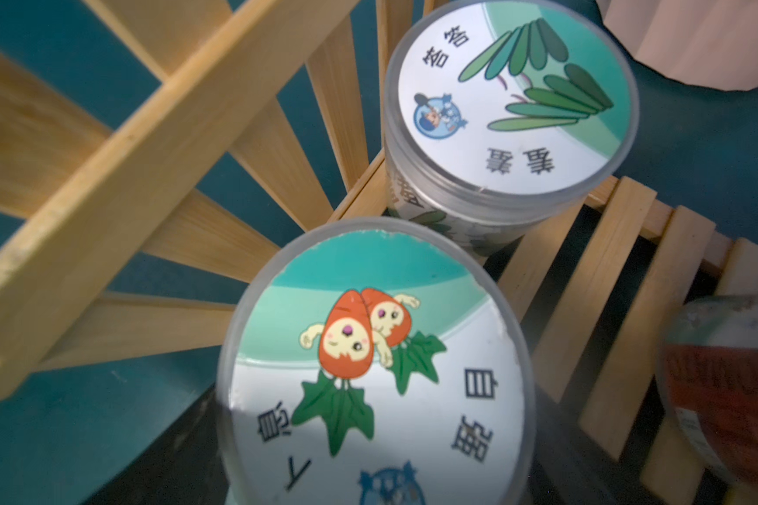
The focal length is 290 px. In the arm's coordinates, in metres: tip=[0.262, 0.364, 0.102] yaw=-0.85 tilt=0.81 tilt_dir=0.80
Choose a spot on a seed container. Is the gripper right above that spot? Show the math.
Seed container: at (375, 369)
Spot straight below the gripper: (361, 396)
Error right in the image: about 0.005 m
Error up in the image: about 0.009 m
Image right, in the arm's axes = (cos(yaw), sin(yaw)) = (cos(-0.85), sin(-0.85)) = (0.660, -0.751)
Image up, in the arm's axes = (-sin(yaw), cos(yaw)) = (0.751, 0.660)
Move = error right * image right + error up * image up = 0.005 * (0.660, -0.751) + 0.009 * (0.751, 0.660) = (0.010, 0.002) m
New position = tip + move = (0.262, 0.364) + (0.010, 0.002) = (0.272, 0.366) m
Length of the move = sqrt(0.010^2 + 0.002^2) = 0.010 m
Lined up (within 0.02 m)? 0.010 < 0.02, so yes
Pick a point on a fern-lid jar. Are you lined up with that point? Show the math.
Fern-lid jar: at (511, 96)
Spot straight below the gripper: (361, 396)
Error right in the image: about 0.050 m
Error up in the image: about 0.086 m
Image right, in the arm's axes = (cos(yaw), sin(yaw)) = (cos(-0.85), sin(-0.85)) = (0.660, -0.751)
Image up, in the arm's axes = (-sin(yaw), cos(yaw)) = (0.751, 0.660)
Move = error right * image right + error up * image up = 0.050 * (0.660, -0.751) + 0.086 * (0.751, 0.660) = (0.098, 0.019) m
New position = tip + move = (0.262, 0.364) + (0.098, 0.019) = (0.360, 0.383) m
Length of the move = sqrt(0.098^2 + 0.019^2) = 0.100 m
Lined up (within 0.02 m)? 0.100 >= 0.02, so no
